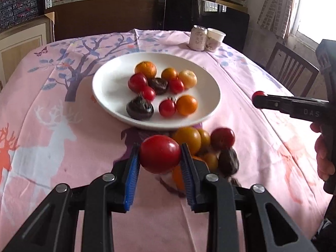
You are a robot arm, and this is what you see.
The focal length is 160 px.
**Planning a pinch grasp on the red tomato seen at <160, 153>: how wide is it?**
About 1.1 inches.

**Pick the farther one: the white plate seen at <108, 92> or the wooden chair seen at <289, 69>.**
The wooden chair is more distant.

